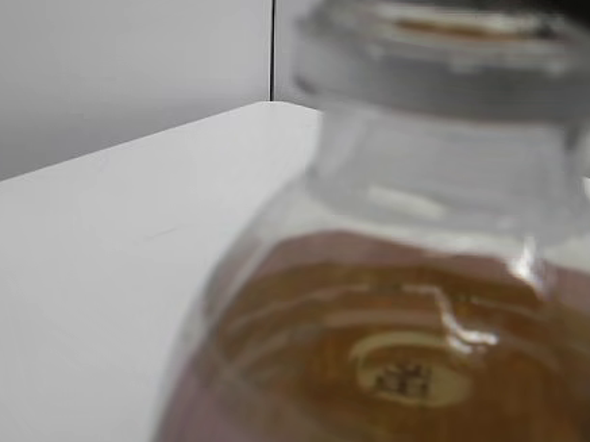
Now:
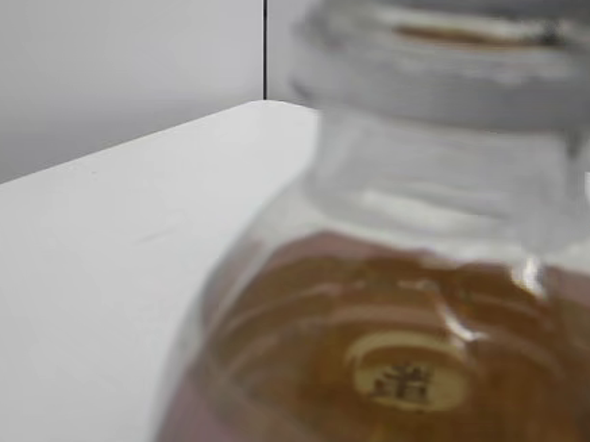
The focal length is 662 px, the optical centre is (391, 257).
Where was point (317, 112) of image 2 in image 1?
[321, 112]
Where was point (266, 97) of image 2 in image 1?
[272, 99]
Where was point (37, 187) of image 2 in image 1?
[41, 183]
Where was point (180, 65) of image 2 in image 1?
[185, 64]
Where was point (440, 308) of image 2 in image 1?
[443, 312]
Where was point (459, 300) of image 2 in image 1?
[460, 302]
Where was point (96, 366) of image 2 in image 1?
[99, 364]
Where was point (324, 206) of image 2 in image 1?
[328, 207]
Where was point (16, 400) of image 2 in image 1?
[19, 396]
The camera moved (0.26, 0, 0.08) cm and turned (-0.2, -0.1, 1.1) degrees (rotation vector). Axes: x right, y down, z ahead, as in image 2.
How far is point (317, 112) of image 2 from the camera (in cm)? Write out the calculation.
Same point in image 1: (321, 112)
Lens distortion: small
Without the rotation = (321, 112) rotated by (0.2, 0.1, -1.1) degrees = (319, 111)
Shift in x = 319 - 317 = 2 px, too small to triangulate
Depth by eye ≈ 70.5 cm
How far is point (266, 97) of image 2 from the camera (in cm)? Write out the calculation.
Same point in image 1: (272, 99)
Lens distortion: small
Without the rotation = (272, 99) rotated by (0.2, 0.1, -1.1) degrees = (270, 99)
Shift in x = 270 - 266 = 4 px, too small to triangulate
Depth by eye ≈ 77.4 cm
